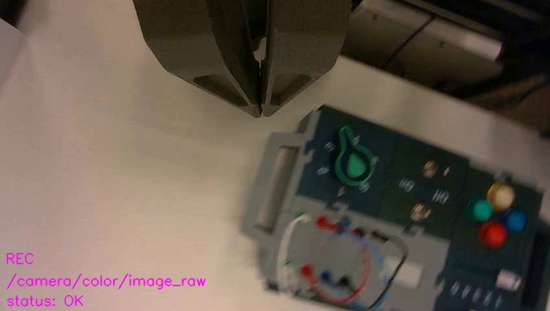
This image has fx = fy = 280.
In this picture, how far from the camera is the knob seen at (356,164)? 29.9 cm.
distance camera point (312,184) 31.4 cm.
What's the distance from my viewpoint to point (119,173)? 37.1 cm.
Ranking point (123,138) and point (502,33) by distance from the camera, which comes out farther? Point (502,33).
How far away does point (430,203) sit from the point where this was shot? 33.1 cm.
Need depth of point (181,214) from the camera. 37.8 cm.
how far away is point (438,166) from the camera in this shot 33.6 cm.
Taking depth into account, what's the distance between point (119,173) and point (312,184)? 26.0 cm.
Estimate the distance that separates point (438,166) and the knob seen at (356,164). 11.8 cm.
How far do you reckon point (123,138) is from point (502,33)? 59.7 cm.
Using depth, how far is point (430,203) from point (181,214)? 32.0 cm.
